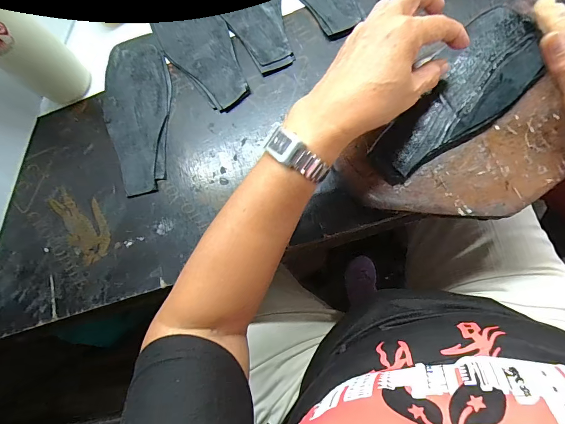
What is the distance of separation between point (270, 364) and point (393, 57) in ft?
1.176

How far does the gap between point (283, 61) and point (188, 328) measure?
11.83 inches

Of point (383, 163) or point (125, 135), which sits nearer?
point (383, 163)

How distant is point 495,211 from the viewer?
287 mm

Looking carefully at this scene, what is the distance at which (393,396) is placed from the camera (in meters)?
0.191

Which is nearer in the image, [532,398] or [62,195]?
[532,398]

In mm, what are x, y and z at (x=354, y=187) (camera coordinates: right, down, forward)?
(71, -24, 319)

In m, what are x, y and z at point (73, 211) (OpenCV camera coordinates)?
(-0.244, -0.001, 0.377)

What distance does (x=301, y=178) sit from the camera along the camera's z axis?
0.246 m

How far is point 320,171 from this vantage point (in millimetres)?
248

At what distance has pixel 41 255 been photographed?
1.205 ft

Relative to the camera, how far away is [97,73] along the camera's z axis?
0.408 m

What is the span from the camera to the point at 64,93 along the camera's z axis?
0.384m

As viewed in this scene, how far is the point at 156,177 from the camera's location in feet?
1.208

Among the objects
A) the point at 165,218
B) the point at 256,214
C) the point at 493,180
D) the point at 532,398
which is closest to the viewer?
the point at 532,398

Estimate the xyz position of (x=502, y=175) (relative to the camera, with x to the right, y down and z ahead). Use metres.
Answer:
(0.199, -0.033, 0.293)

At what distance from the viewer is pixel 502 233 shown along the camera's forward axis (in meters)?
0.383

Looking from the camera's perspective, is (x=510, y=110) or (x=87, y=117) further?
(x=87, y=117)

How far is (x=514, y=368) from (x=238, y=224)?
19.7cm

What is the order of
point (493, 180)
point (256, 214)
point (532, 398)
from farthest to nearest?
1. point (493, 180)
2. point (256, 214)
3. point (532, 398)

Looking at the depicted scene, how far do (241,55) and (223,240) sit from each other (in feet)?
0.811

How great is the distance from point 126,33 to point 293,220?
1.181 ft

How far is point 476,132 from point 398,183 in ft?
0.281
